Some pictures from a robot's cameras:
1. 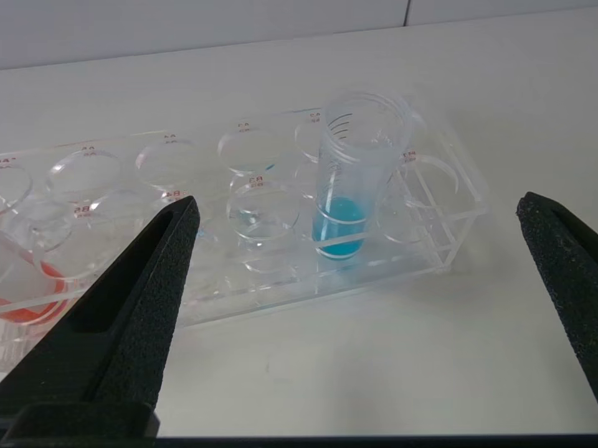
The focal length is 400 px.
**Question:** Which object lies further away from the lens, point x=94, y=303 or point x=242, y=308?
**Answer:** point x=242, y=308

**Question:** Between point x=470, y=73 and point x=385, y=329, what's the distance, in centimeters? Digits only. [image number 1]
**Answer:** 26

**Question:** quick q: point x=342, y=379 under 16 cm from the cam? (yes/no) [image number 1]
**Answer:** No

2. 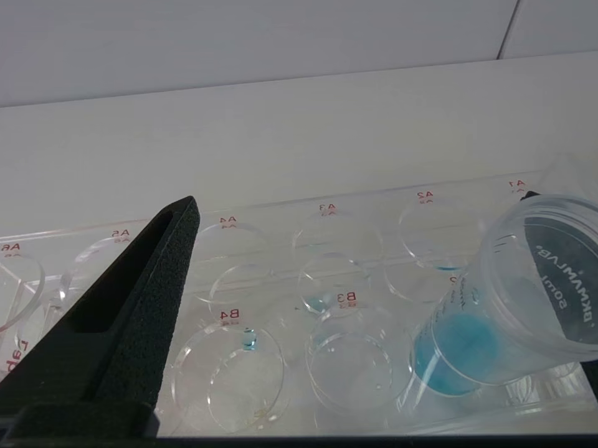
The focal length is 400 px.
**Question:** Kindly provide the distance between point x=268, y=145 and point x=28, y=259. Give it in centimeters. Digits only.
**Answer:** 16

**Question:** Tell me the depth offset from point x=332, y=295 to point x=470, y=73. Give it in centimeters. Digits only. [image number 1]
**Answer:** 12

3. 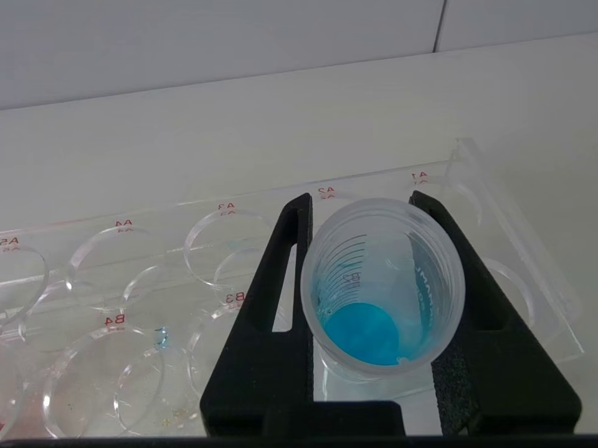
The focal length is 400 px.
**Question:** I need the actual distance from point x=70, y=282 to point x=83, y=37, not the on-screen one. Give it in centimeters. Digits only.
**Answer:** 17

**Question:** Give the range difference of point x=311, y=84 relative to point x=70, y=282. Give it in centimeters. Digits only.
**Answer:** 9

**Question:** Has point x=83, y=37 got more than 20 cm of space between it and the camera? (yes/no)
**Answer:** Yes

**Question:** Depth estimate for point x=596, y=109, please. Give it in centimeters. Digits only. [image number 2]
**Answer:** 29

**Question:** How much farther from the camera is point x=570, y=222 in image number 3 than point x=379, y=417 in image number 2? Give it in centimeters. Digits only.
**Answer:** 5

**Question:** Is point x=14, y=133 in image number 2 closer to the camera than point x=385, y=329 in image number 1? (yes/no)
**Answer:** No

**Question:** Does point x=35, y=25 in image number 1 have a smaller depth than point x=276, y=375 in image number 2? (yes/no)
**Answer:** No

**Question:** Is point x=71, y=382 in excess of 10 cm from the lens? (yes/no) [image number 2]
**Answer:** No

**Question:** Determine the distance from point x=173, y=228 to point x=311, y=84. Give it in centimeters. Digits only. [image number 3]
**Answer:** 16

